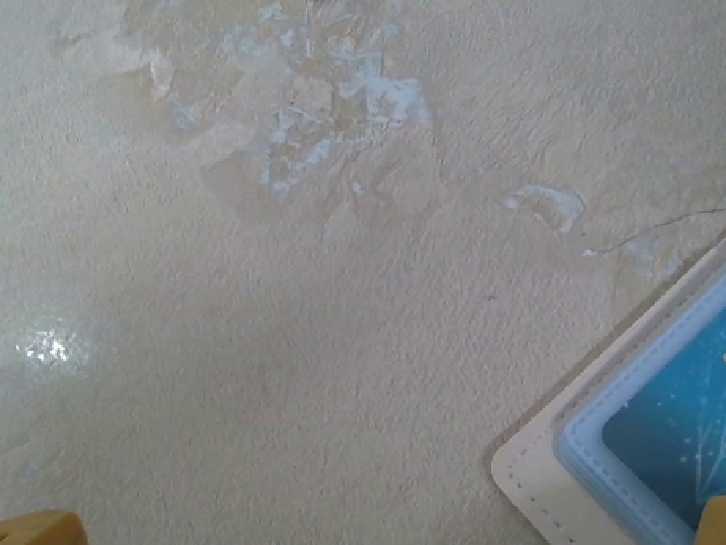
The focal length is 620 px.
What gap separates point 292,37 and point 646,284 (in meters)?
0.101

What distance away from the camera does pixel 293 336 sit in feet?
0.423

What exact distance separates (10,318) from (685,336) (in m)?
0.149

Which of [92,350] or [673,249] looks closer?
[673,249]

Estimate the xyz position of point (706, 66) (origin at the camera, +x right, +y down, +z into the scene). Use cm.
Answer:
(7.0, -4.2, 12.4)

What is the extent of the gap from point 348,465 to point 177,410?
0.131 ft

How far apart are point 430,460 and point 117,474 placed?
2.66 inches

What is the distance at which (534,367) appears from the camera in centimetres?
11.4

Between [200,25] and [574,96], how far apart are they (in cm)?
9.6

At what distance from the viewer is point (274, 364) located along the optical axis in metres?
0.128

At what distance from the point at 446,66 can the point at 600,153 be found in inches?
1.57

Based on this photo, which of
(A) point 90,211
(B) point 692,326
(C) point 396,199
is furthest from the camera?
(A) point 90,211

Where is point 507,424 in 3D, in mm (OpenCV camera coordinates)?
(27, 28, 112)

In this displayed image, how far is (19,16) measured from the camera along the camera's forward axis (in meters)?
0.181

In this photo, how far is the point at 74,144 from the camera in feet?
0.528

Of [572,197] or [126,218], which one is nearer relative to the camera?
[572,197]

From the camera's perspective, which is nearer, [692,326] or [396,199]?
[692,326]

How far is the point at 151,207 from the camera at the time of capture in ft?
0.488

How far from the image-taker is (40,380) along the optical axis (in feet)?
0.466

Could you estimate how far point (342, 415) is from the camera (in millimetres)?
121

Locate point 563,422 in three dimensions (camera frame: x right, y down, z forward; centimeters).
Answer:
(3.6, 2.7, 10.8)

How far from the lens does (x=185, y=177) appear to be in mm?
149

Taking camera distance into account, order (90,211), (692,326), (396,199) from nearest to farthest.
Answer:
(692,326) < (396,199) < (90,211)
